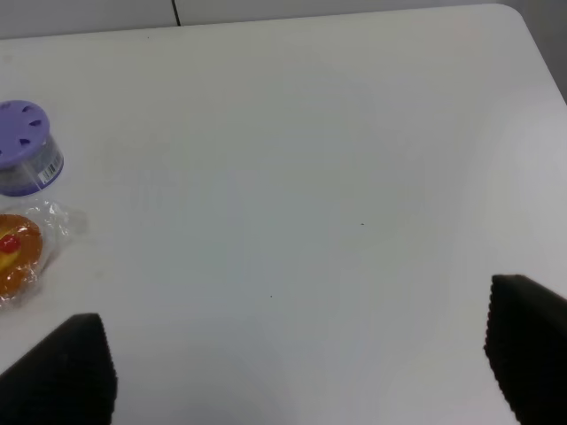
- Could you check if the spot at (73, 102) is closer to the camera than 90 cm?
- yes
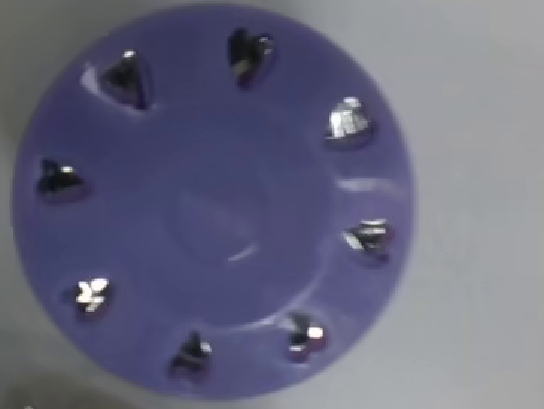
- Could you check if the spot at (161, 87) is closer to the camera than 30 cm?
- yes
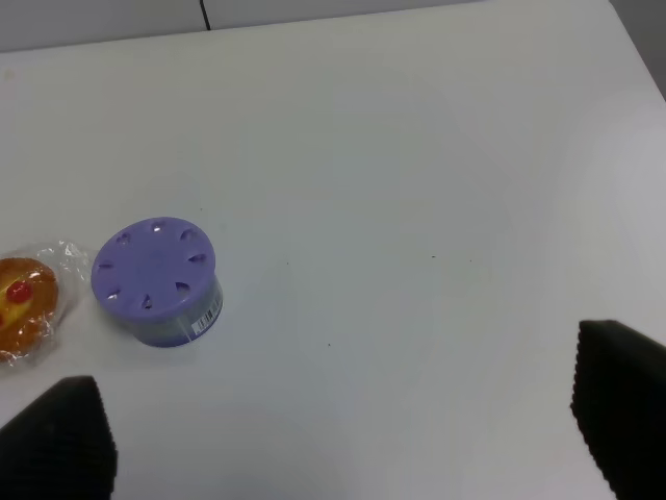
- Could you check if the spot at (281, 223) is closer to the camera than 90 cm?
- yes
